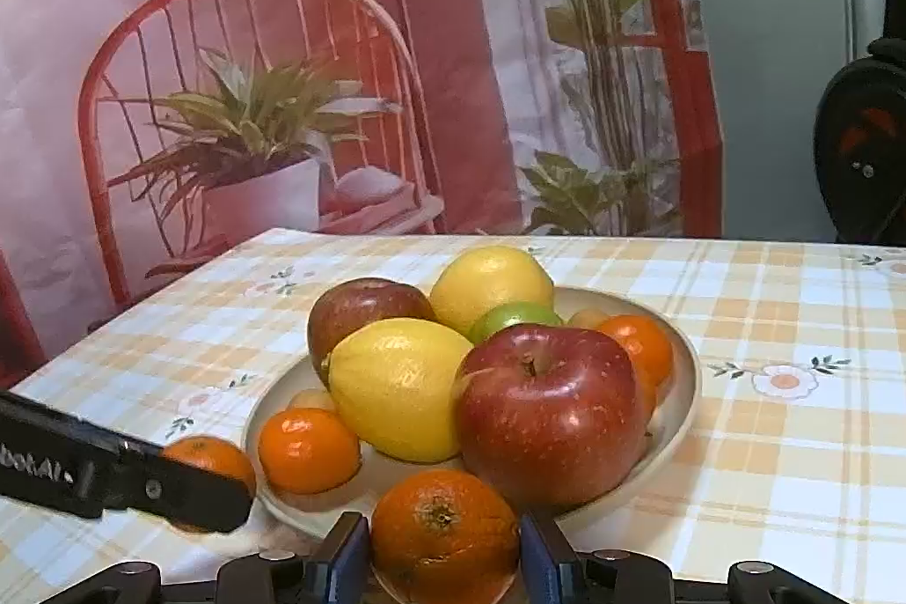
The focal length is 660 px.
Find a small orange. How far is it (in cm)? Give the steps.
Pixel: (310, 453)
Endpoints: (258, 451), (360, 451)
Apparent size = 360 - 258 = 102 px
True size ≈ 4.2 cm
Depth = focal length · true size / apparent size = 660 · 4.2 / 102 = 27.2 cm
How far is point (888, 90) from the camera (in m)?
0.95
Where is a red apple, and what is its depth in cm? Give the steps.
Pixel: (551, 409)
Endpoints: (455, 418), (646, 418)
Apparent size = 646 - 455 = 191 px
True size ≈ 5.9 cm
Depth = focal length · true size / apparent size = 660 · 5.9 / 191 = 20.4 cm
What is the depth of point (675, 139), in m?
0.92
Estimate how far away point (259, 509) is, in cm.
27.0
